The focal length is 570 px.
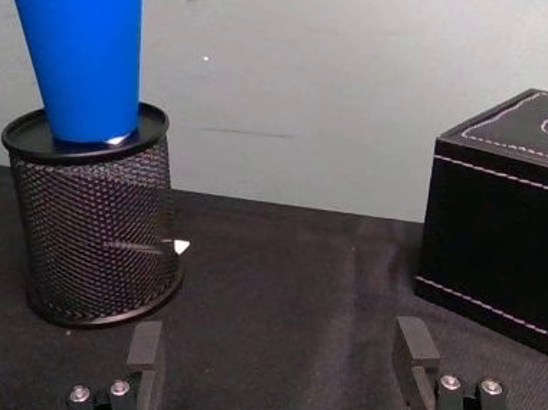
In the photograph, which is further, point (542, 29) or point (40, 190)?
point (542, 29)

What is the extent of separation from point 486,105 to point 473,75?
1.43 inches

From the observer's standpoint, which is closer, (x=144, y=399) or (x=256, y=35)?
(x=144, y=399)

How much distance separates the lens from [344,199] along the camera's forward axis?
0.712 meters

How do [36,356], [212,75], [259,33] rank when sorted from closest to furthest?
[36,356] → [259,33] → [212,75]

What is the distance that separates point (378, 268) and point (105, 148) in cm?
18.0

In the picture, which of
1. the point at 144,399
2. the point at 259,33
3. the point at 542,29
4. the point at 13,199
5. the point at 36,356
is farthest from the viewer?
the point at 259,33

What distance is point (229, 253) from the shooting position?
0.361 m

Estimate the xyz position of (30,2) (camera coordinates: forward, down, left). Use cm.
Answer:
(23.3, -8.8, 10.6)

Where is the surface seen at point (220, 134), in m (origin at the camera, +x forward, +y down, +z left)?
(0.716, -0.090, 0.068)

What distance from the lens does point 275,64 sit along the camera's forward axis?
0.653 m

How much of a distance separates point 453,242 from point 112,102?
0.609 ft

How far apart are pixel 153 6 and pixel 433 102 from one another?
347mm

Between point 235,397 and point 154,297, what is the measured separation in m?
0.079

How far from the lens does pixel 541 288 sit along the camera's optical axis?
0.277 meters

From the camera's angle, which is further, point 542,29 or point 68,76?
point 542,29

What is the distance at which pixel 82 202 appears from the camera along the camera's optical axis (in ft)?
0.859

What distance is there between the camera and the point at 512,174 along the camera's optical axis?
0.264 metres

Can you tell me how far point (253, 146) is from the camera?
0.711 meters

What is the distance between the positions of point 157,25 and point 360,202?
0.331 m

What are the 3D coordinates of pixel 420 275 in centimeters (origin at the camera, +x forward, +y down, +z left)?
(32.4, 3.8, -8.1)

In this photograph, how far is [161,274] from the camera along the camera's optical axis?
0.308 m

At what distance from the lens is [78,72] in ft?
0.813
